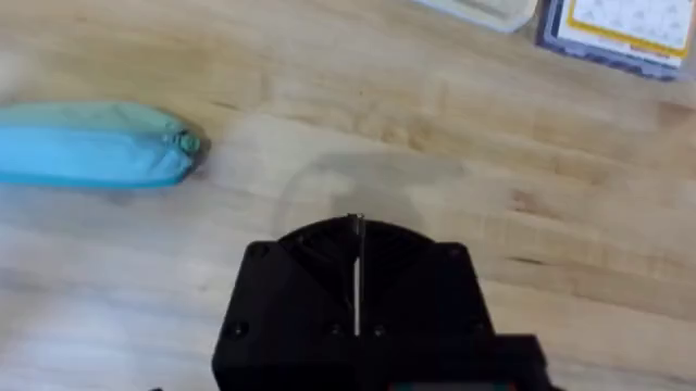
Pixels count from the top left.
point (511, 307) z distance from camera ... 490 mm
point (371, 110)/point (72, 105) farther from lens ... Point (371, 110)
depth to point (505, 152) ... 486 mm
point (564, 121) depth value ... 494 mm
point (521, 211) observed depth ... 489 mm
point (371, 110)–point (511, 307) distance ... 297 mm
